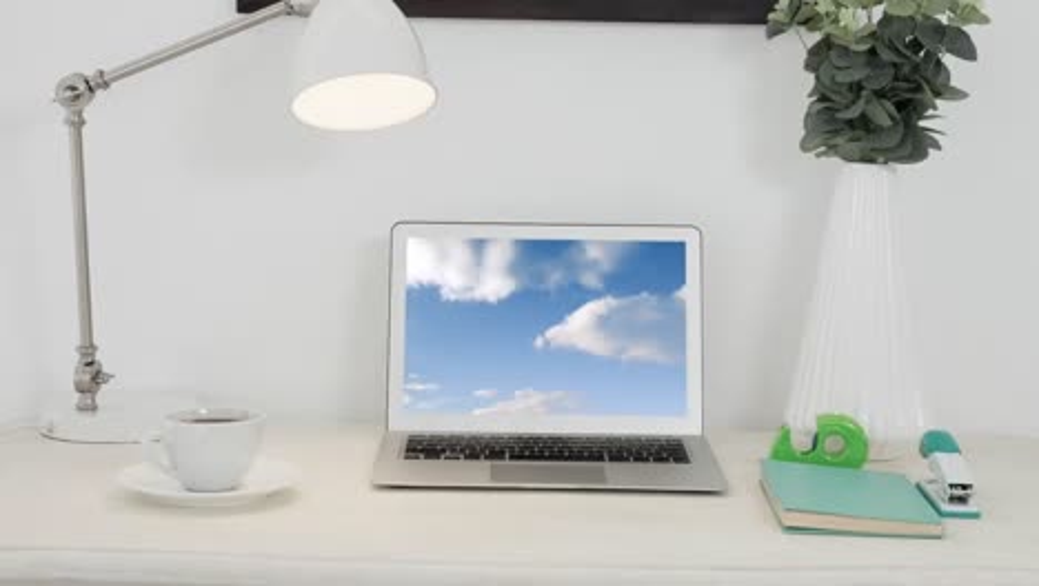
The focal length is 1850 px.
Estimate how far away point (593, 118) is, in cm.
200.6
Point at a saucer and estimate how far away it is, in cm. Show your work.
Location: (178, 496)
Edge pixels: (123, 487), (294, 482)
Span in pixels = sqrt((294 - 123)**2 + (487 - 482)**2) = 171 px
True span ~ 15.6 cm
Depth = focal length * true span / span in pixels = 1850 * 15.6 / 171 = 168.8 cm
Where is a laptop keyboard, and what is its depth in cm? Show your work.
Location: (547, 449)
Edge pixels: (405, 447), (687, 453)
Span in pixels = sqrt((687 - 405)**2 + (453 - 447)**2) = 282 px
True span ~ 28.0 cm
Depth = focal length * true span / span in pixels = 1850 * 28.0 / 282 = 183.7 cm
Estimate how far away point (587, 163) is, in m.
2.012
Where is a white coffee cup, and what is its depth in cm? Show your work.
Location: (207, 447)
Edge pixels: (147, 456), (260, 438)
Span in pixels = sqrt((260 - 147)**2 + (456 - 438)**2) = 114 px
True span ~ 10.3 cm
Depth = focal length * true span / span in pixels = 1850 * 10.3 / 114 = 167.1 cm
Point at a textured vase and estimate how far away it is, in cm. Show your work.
Location: (860, 322)
Edge pixels: (860, 165), (871, 458)
Span in pixels = sqrt((871 - 860)**2 + (458 - 165)**2) = 293 px
True span ~ 29.2 cm
Depth = focal length * true span / span in pixels = 1850 * 29.2 / 293 = 184.4 cm
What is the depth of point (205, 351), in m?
2.042
